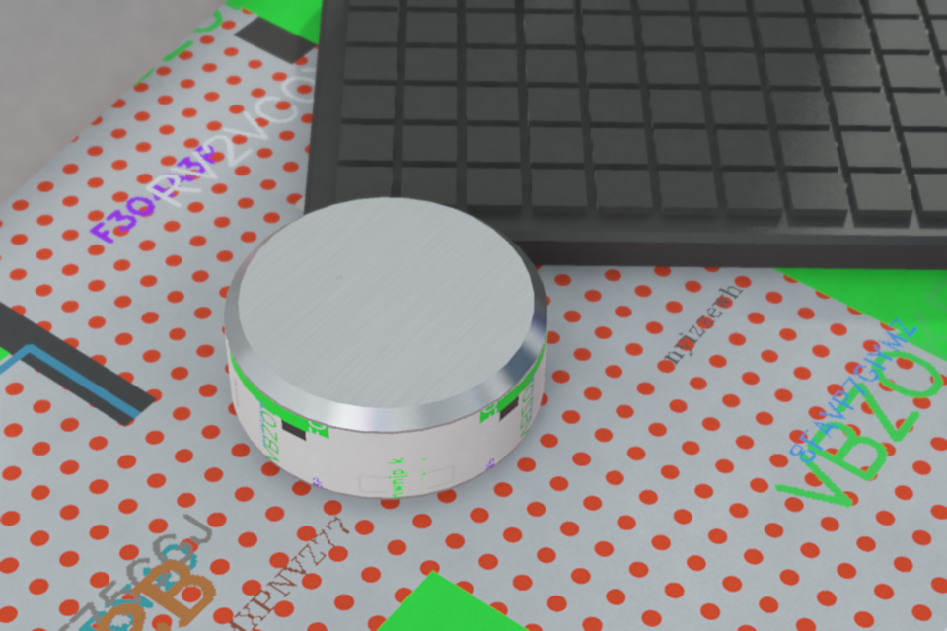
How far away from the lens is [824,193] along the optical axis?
531 millimetres

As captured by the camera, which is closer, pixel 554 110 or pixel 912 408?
pixel 912 408

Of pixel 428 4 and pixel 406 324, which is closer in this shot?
pixel 406 324

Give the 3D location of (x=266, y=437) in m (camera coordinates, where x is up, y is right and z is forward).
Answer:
(-0.031, -0.053, 0.466)

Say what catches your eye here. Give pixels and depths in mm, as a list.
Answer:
- can (387, 347): 460 mm

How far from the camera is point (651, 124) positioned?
556mm

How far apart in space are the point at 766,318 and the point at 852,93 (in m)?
0.090

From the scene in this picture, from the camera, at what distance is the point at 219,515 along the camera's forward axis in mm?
465

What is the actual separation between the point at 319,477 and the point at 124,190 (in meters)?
0.135

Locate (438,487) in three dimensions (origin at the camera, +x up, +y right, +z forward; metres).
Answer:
(-0.044, -0.009, 0.465)

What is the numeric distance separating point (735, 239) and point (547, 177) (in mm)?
58

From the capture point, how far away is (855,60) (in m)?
0.575

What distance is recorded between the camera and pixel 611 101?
558 millimetres

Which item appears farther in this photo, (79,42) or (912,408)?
(79,42)

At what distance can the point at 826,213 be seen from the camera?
52.8cm

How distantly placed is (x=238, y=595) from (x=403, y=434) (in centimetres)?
5.7

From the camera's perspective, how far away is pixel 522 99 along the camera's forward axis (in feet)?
1.847

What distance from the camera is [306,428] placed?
0.451m
